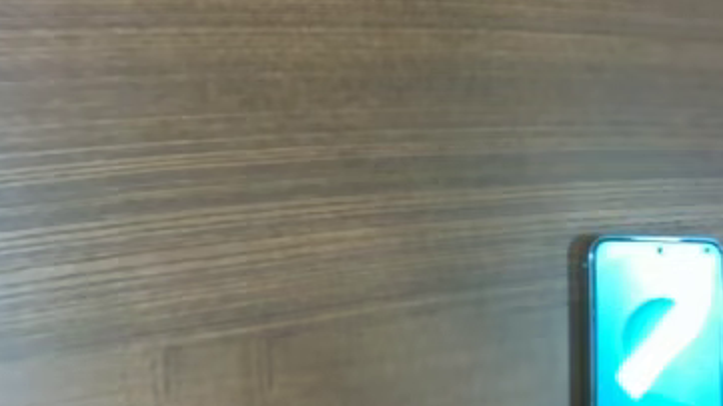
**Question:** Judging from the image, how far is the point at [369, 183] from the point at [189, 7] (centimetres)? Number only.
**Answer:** 9.2

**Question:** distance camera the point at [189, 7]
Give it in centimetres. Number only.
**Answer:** 24.3

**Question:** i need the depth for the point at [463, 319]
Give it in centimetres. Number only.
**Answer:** 25.9

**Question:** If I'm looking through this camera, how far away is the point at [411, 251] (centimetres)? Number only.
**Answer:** 25.6

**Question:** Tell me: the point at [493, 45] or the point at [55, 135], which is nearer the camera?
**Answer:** point at [55, 135]

